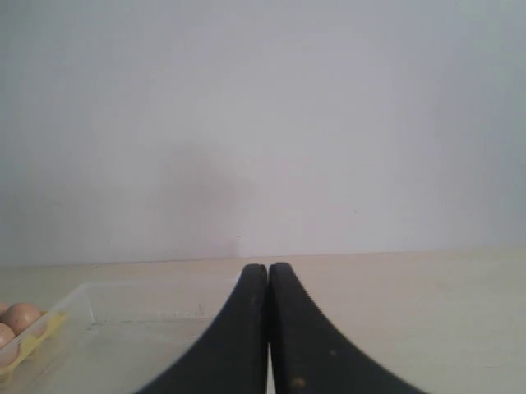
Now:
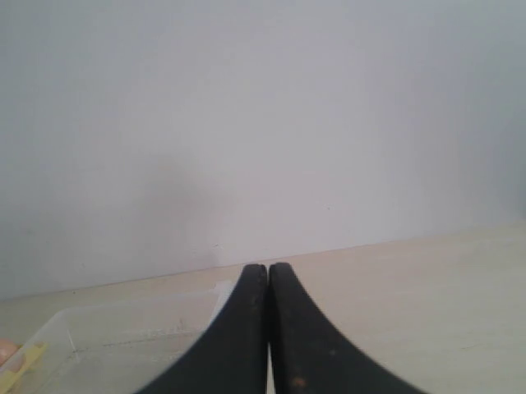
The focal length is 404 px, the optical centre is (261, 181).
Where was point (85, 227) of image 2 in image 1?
[112, 205]
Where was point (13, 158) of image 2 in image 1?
[51, 132]
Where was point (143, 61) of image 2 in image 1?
[185, 47]
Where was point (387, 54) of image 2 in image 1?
[431, 60]
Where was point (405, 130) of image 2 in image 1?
[441, 140]
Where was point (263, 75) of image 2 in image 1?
[302, 72]
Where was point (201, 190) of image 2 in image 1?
[229, 180]
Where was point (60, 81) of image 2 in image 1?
[103, 61]
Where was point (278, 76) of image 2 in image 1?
[317, 74]
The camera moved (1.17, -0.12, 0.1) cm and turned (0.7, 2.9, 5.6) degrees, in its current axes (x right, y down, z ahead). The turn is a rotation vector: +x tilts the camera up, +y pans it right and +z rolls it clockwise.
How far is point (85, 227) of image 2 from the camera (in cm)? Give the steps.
In image 1: (112, 205)
Lens distortion: small
Corrected for the turn = (112, 205) rotated by (-0.7, -2.9, -5.6) degrees = (92, 226)
Disparity in x = 92 − 85 = 7 px, too small to triangulate
Depth ≈ 72.3 cm
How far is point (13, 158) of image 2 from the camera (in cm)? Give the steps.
In image 1: (51, 132)
Lens distortion: small
Corrected for the turn = (51, 132) rotated by (-0.7, -2.9, -5.6) degrees = (21, 158)
Disparity in x = 21 − 13 = 8 px, too small to triangulate
Depth ≈ 68.9 cm
